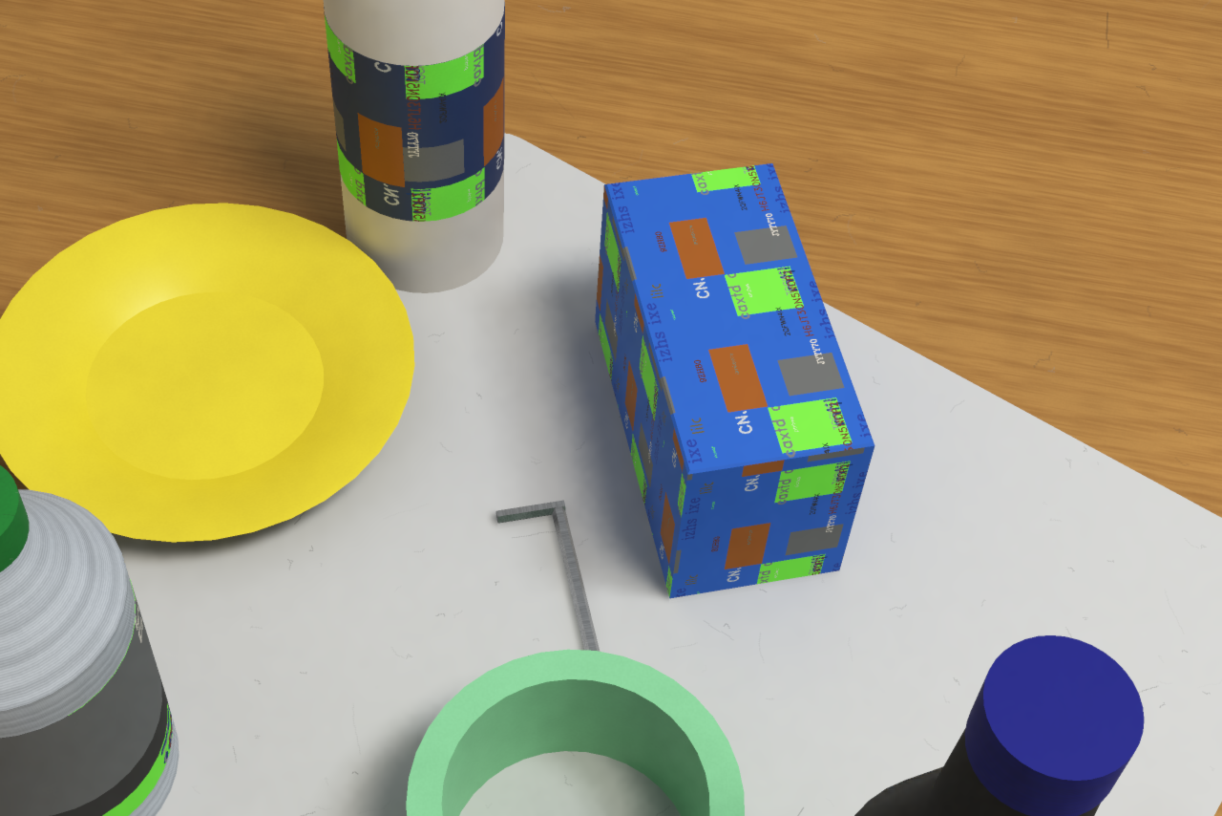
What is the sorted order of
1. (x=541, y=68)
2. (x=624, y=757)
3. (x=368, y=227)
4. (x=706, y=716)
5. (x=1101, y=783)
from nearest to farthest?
(x=1101, y=783) → (x=706, y=716) → (x=624, y=757) → (x=368, y=227) → (x=541, y=68)

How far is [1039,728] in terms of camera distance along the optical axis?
34.4cm

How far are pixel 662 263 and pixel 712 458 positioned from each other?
7.8 cm

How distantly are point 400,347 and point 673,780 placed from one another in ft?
0.617

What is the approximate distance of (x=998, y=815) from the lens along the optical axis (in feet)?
1.176

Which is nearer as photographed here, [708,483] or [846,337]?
[708,483]

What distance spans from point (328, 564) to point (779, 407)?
16.3 centimetres

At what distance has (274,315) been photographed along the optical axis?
681 millimetres

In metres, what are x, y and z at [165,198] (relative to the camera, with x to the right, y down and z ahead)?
(-0.172, -0.081, 0.720)

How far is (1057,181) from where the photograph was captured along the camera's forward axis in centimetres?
74.9

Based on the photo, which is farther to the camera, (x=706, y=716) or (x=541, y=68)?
(x=541, y=68)

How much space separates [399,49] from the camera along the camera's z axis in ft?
1.961

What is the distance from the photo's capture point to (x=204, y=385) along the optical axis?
26.03 inches

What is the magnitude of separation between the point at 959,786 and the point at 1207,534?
317mm

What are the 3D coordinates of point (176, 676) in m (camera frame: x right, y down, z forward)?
(-0.139, 0.086, 0.598)

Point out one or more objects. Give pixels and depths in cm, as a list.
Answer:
- hex key (567, 558): 62.6 cm
- box (727, 380): 58.4 cm

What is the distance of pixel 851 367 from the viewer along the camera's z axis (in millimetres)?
685

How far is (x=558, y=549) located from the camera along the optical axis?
0.633 meters
